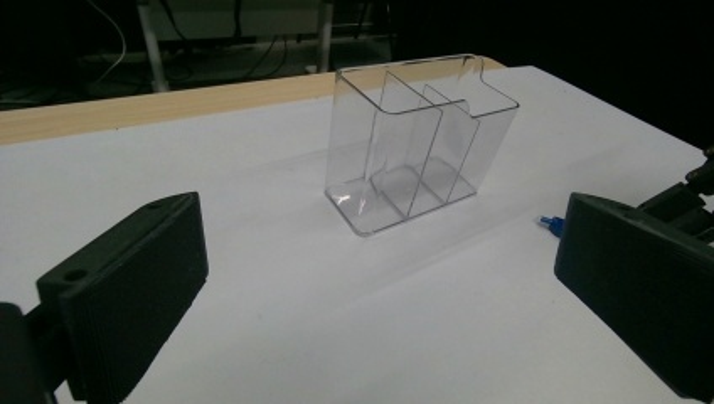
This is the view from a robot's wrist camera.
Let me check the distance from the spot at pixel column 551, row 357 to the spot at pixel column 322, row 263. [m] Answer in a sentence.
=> A string stretched from the spot at pixel column 551, row 357 to the spot at pixel column 322, row 263 would measure 0.150 m.
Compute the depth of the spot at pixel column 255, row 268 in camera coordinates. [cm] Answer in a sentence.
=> The spot at pixel column 255, row 268 is at a depth of 23.4 cm.
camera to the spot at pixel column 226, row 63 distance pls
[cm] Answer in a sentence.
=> Along the camera's viewing axis, the spot at pixel column 226, row 63 is 185.4 cm out.
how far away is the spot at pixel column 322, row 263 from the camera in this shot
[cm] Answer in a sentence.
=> The distance between the lens and the spot at pixel column 322, row 263 is 24.5 cm.
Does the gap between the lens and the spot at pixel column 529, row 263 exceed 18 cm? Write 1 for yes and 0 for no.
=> 1
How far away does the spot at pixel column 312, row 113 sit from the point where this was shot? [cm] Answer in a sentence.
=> In this image, the depth of the spot at pixel column 312, row 113 is roughly 38.8 cm.
